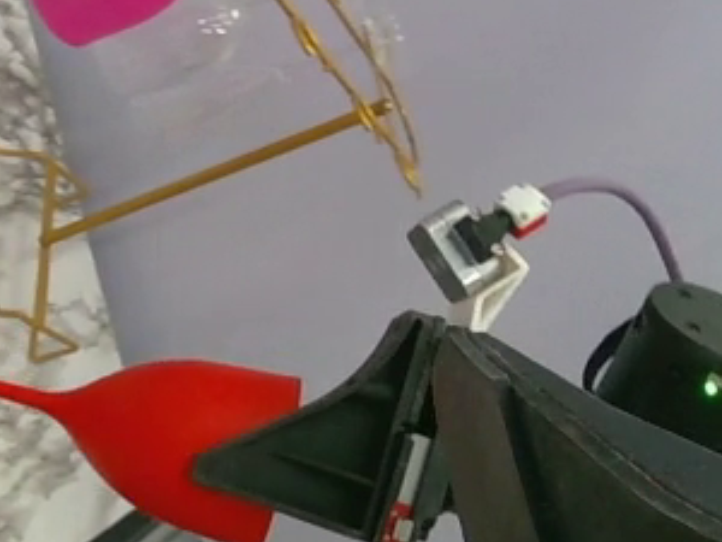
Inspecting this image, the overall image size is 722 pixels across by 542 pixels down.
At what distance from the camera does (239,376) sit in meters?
0.446

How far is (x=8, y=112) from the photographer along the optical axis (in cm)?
78.3

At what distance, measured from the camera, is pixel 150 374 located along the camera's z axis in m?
0.441

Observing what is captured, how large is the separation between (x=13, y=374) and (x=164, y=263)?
20.8 cm

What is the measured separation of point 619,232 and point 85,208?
0.474 metres

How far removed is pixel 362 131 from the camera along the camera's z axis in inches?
31.91

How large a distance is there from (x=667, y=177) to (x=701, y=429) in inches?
15.49

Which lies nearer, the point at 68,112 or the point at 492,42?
the point at 492,42

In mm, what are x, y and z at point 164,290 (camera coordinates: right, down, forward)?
(-187, 18, 885)

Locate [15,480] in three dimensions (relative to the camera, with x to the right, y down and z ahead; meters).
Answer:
(-0.262, 0.160, 0.692)

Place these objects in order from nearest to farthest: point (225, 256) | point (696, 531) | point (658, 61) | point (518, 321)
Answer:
point (696, 531)
point (658, 61)
point (518, 321)
point (225, 256)

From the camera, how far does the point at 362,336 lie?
838mm

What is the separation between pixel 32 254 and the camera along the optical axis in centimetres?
77.1

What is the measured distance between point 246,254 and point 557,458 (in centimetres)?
75.8

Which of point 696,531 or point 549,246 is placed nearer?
point 696,531

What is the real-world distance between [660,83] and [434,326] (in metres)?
0.406

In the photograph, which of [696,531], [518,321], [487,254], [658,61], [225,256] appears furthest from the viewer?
[225,256]

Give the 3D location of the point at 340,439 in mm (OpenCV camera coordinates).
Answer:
(-10, 73, 418)

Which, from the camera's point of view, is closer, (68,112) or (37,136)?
(37,136)

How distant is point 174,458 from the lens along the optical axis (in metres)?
0.421

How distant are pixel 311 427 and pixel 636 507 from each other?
334mm

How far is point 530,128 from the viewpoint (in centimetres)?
76.8

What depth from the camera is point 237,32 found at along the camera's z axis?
63.3 cm
